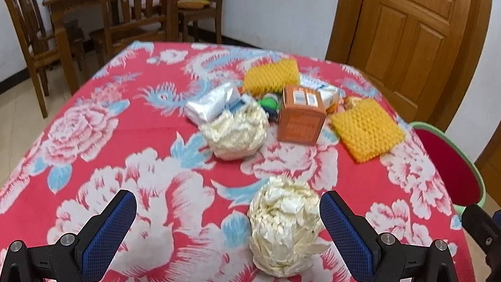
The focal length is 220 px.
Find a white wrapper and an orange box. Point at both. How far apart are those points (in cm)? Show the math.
White wrapper: at (286, 224), depth ≈ 12.2 cm
Orange box: at (302, 109), depth ≈ 20.7 cm
Gap across the image ≈ 8.6 cm
Depth gap = 20.7 − 12.2 = 8.5 cm
Distance = √(gap across the image² + depth gap²) = √(8.6² + 8.5²) = 12.1 cm
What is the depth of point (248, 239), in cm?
15.3
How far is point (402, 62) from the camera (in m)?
1.120
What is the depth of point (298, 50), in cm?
148.3
